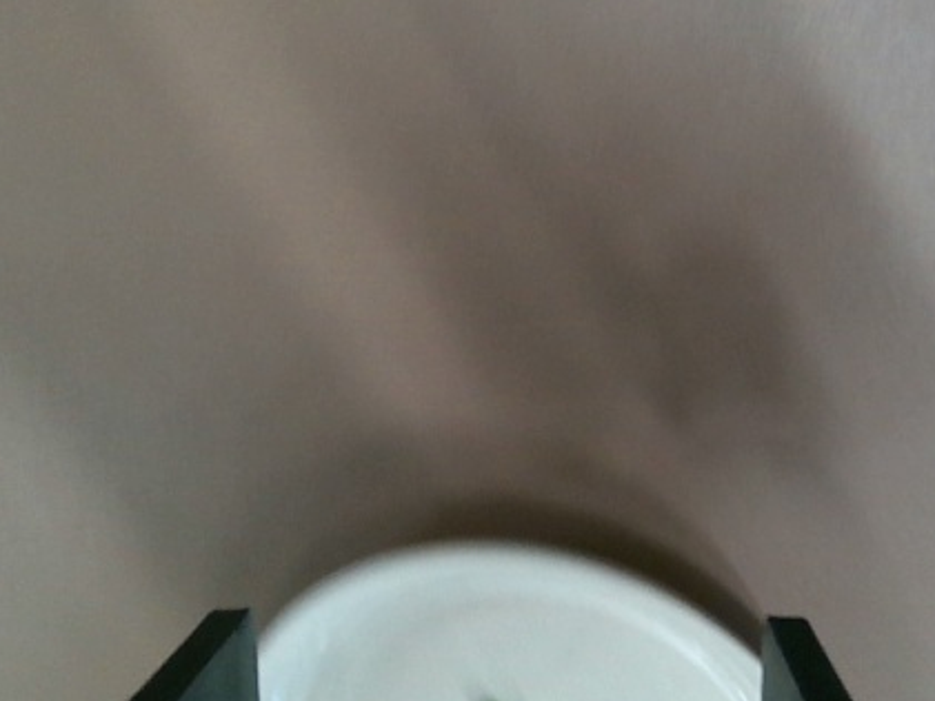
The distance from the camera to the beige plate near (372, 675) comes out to 27.7 centimetres.
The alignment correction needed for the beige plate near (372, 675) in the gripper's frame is 5.4 centimetres left and 6.8 centimetres down.
